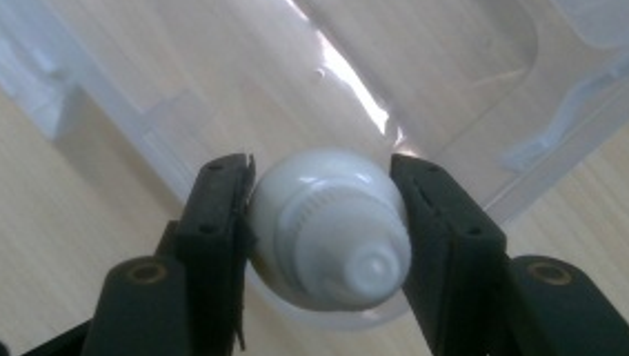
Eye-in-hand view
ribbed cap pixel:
(327, 228)
